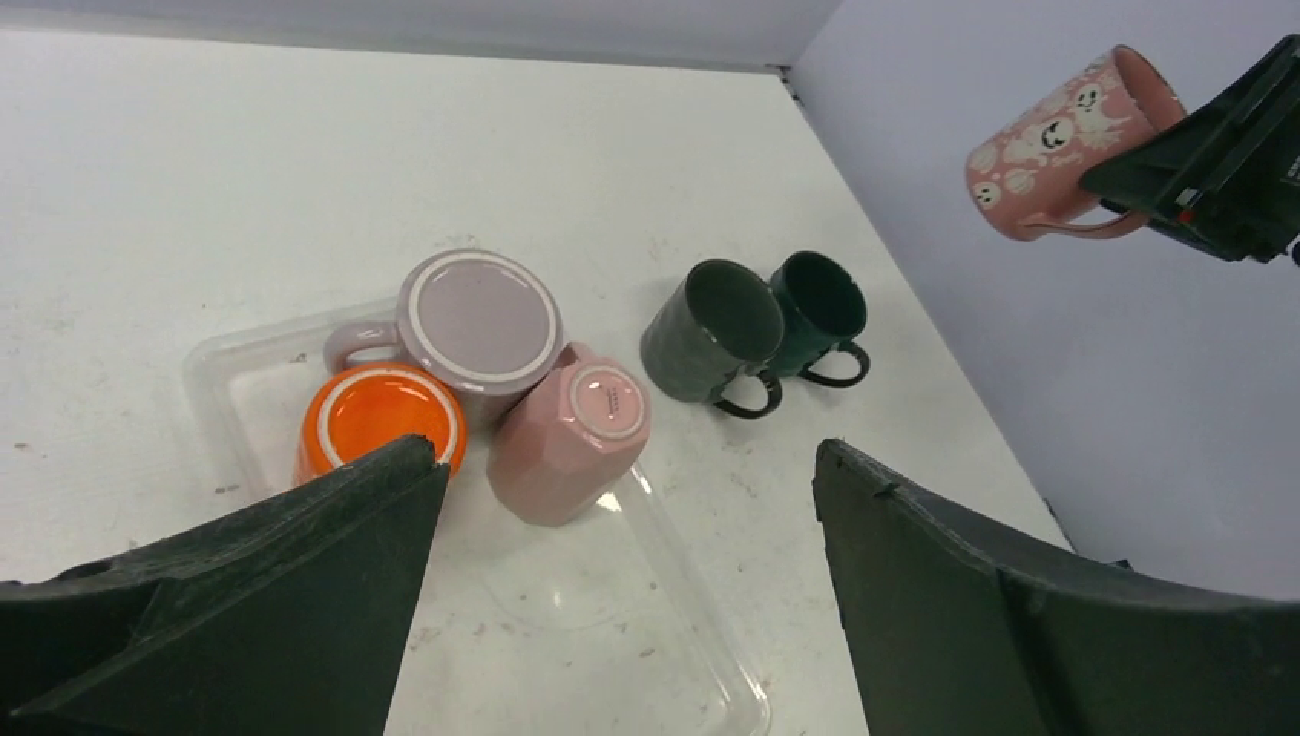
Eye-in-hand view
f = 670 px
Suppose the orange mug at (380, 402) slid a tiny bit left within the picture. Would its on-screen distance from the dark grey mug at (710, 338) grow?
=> yes
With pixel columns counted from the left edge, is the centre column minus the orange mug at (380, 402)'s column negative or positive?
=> positive
